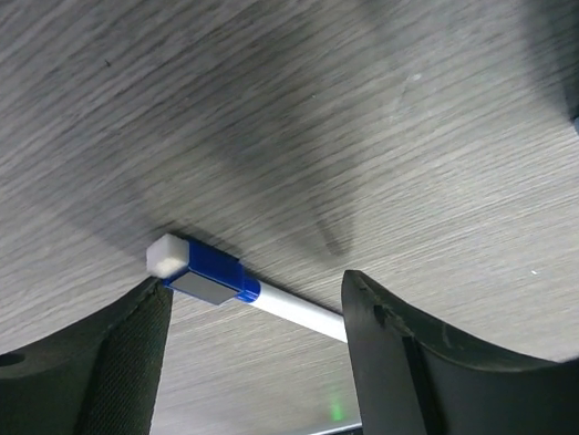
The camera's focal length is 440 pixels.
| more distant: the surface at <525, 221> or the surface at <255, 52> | the surface at <525, 221> |
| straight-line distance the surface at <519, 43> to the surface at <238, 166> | 7 cm |
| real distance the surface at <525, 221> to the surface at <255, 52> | 11 cm |
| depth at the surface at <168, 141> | 10 cm |
